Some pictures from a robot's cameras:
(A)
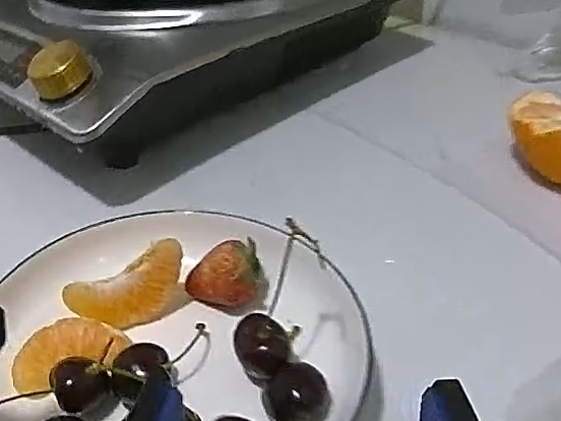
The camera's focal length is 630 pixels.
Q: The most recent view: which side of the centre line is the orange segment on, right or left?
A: left
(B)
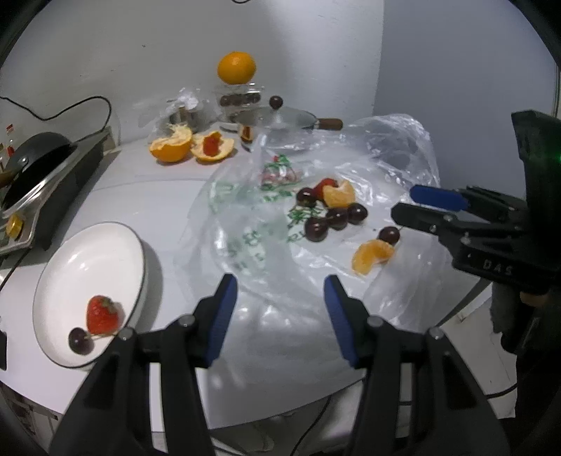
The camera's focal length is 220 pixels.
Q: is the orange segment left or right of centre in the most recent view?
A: right
